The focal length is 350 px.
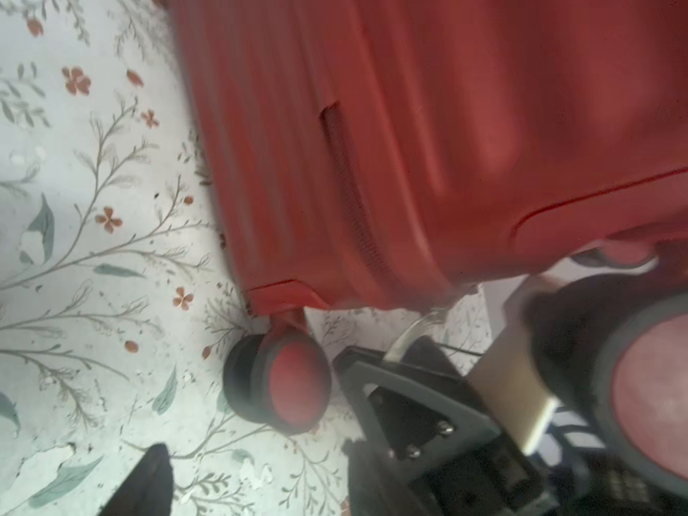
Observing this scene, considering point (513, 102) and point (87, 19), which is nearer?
point (513, 102)

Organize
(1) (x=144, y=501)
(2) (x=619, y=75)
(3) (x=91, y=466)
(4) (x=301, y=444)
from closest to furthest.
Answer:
(1) (x=144, y=501) < (2) (x=619, y=75) < (3) (x=91, y=466) < (4) (x=301, y=444)

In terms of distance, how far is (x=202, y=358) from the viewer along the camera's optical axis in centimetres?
20.3

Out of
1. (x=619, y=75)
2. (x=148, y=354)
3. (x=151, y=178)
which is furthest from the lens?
(x=151, y=178)

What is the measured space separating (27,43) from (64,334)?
15.0cm

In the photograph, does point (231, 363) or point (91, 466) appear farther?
point (231, 363)

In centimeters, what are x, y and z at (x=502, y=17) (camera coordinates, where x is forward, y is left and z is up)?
(12.8, -4.9, 7.3)

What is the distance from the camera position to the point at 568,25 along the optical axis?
120 millimetres

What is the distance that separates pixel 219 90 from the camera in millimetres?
206

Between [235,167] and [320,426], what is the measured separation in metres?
0.198

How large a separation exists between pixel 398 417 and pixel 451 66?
15.7 cm

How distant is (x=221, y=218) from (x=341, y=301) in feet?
0.356

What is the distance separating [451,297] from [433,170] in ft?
0.196

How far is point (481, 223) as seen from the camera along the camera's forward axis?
0.139 metres

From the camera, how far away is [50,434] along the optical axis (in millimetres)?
131

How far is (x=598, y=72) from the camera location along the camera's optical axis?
0.118 meters

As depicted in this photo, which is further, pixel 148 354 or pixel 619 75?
pixel 148 354

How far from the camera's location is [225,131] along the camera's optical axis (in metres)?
0.208

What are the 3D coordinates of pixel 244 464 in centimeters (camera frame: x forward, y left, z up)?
(21.2, 6.5, -12.5)

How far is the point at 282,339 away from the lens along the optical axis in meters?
0.212

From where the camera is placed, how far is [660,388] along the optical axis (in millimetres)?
138

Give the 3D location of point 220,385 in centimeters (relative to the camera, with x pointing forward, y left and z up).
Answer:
(20.9, 8.0, -7.7)

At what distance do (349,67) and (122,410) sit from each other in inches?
7.46
